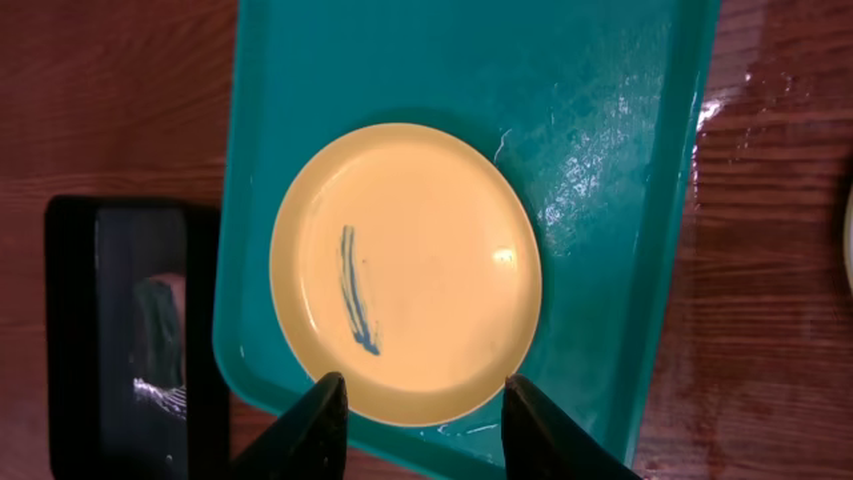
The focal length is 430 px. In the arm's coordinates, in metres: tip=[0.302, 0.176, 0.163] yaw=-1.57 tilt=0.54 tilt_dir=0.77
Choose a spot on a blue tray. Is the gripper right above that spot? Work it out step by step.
Blue tray: at (607, 147)
Going straight down, the gripper lands at: (532, 288)
Error right in the picture ≈ 0.036 m
Error up in the picture ≈ 0.078 m
Picture right, in the arm's axes = (cos(yaw), sin(yaw)) = (cos(-1.57), sin(-1.57)) = (0.001, -1.000)
Picture up, in the arm's axes = (-sin(yaw), cos(yaw)) = (1.000, 0.001)
Move = error right × picture right + error up × picture up = 0.036 × (0.001, -1.000) + 0.078 × (1.000, 0.001) = (0.078, -0.036) m
New position = tip + move = (0.302, 0.176) + (0.078, -0.036) = (0.380, 0.140) m
Distance to move = √(0.078² + (-0.036)²) = 0.086 m
Lined up (within 0.02 m)? 0.086 ≥ 0.02, so no
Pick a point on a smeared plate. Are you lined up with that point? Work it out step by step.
Smeared plate: at (405, 272)
Going straight down, the gripper lands at: (532, 288)
Error right in the picture ≈ -0.082 m
Error up in the picture ≈ 0.003 m
Picture right, in the arm's axes = (cos(yaw), sin(yaw)) = (cos(-1.57), sin(-1.57)) = (0.001, -1.000)
Picture up, in the arm's axes = (-sin(yaw), cos(yaw)) = (1.000, 0.001)
Move = error right × picture right + error up × picture up = -0.082 × (0.001, -1.000) + 0.003 × (1.000, 0.001) = (0.003, 0.082) m
New position = tip + move = (0.302, 0.176) + (0.003, 0.082) = (0.305, 0.258) m
Distance to move = √(0.003² + 0.082²) = 0.082 m
Lined up (within 0.02 m)? 0.082 ≥ 0.02, so no
